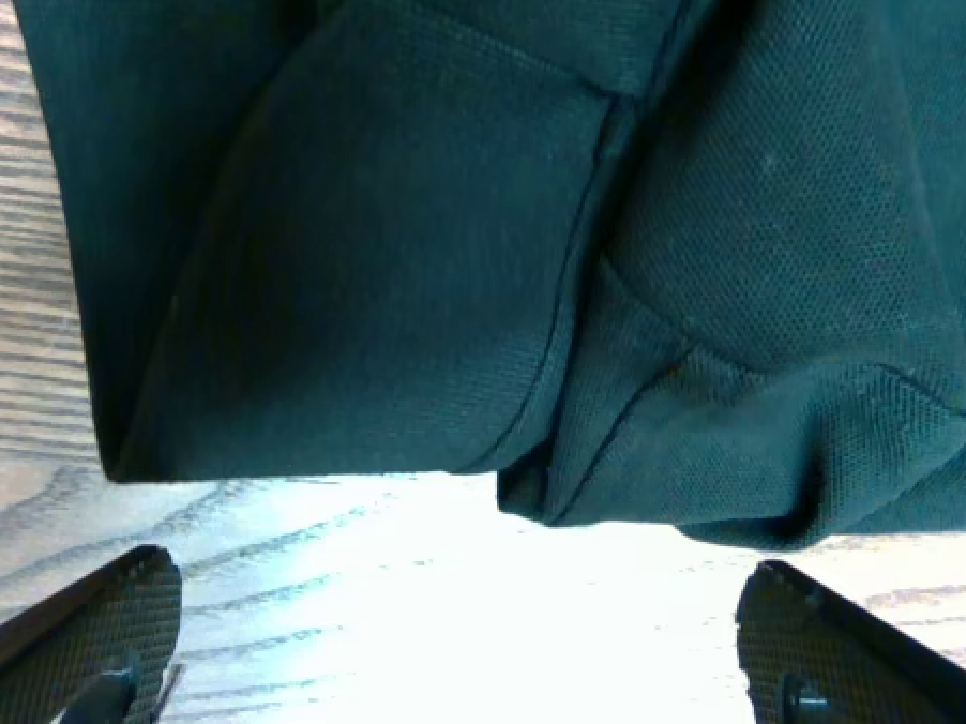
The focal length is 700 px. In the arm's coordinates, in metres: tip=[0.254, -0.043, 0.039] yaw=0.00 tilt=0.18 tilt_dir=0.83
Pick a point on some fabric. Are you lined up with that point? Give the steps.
Fabric: pixel (641, 230)
Going straight down, the gripper lands at: (441, 487)
Offset right in the image ≈ 0.028 m
Offset up in the image ≈ 0.046 m
Image right, in the arm's axes = (cos(yaw), sin(yaw)) = (cos(0.00), sin(0.00)) = (1.000, 0.000)
Image up, in the arm's axes = (-sin(yaw), cos(yaw)) = (0.000, 1.000)
Move = offset right · image right + offset up · image up = 0.028 · (1.000, 0.000) + 0.046 · (0.000, 1.000) = (0.028, 0.046) m
Goal = tip + move = (0.254, -0.043) + (0.028, 0.046) = (0.282, 0.003) m
Length of the move = √(0.028² + 0.046²) = 0.054 m
Lined up (within 0.02 m)? 0.054 ≥ 0.02, so no
